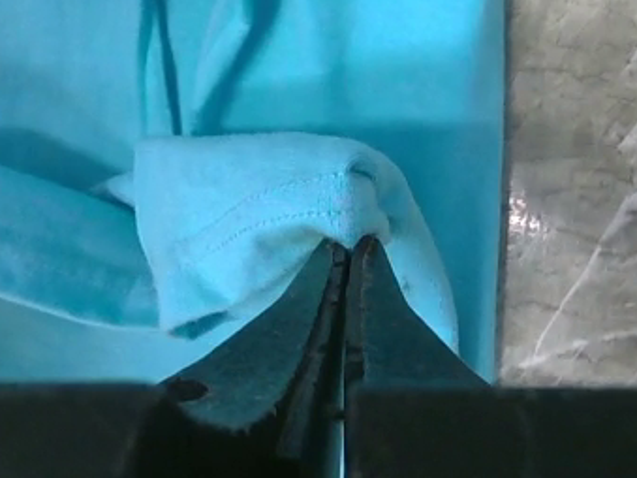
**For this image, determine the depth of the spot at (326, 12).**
7.2 inches

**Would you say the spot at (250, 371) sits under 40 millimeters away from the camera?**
no

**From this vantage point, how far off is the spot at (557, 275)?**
7.4 inches

